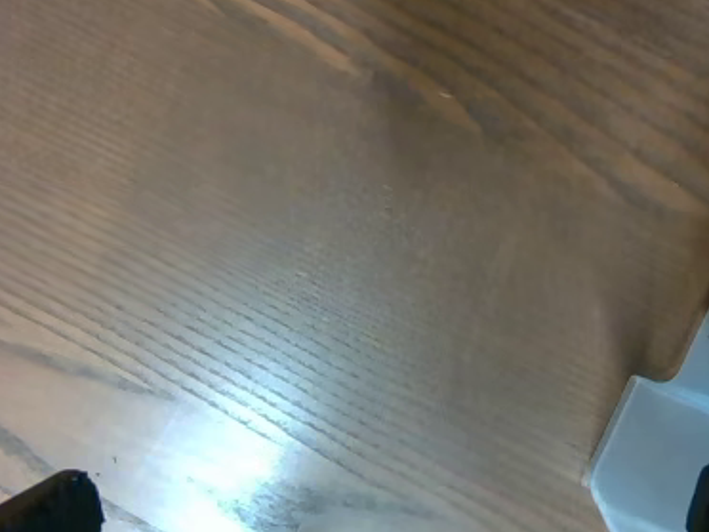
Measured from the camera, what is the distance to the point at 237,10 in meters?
0.30

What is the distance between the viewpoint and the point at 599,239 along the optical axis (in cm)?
30.0

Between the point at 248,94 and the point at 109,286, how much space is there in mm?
116

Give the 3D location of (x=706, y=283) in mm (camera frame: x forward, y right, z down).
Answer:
(300, 175, 9)

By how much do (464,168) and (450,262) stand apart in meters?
0.05

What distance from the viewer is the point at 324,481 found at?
0.31 meters

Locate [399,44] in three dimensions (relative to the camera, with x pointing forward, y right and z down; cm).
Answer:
(29.5, 2.1, -10.5)

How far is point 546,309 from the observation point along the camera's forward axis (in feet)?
0.99

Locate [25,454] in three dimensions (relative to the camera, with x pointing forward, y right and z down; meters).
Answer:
(0.314, -0.165, 0.095)

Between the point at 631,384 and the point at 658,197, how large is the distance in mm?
93

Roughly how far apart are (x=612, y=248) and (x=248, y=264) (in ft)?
0.59

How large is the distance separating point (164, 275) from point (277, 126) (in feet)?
0.30

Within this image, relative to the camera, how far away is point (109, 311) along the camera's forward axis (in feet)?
1.01

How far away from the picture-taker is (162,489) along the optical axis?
1.030ft

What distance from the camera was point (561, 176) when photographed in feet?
0.98

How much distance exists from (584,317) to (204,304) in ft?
0.61

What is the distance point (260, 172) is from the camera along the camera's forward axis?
11.86 inches

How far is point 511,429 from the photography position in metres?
0.31
